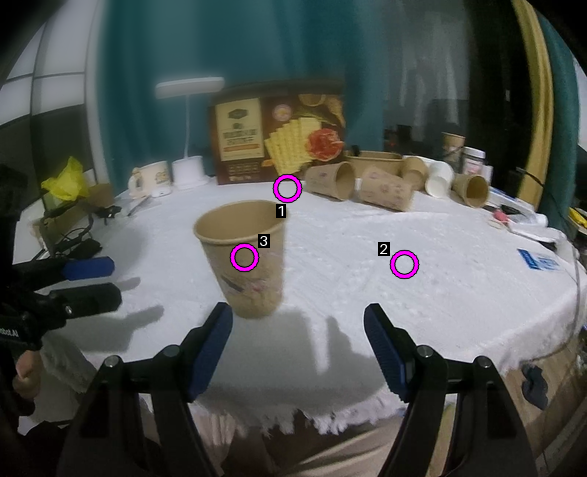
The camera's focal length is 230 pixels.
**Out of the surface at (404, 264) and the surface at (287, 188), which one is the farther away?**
surface at (287, 188)

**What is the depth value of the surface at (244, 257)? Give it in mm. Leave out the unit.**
151

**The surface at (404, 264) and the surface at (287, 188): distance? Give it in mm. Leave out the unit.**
337

